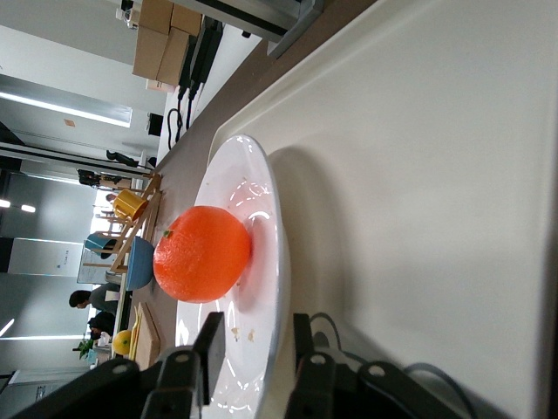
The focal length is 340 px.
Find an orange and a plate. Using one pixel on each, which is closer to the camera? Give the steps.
Orange: at (202, 253), depth ≈ 22.4 cm
Plate: at (239, 182), depth ≈ 26.6 cm
Compare the depths: 22.4 < 26.6
Answer: orange
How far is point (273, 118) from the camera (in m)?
0.283
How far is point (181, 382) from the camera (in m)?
0.104
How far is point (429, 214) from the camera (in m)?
0.129
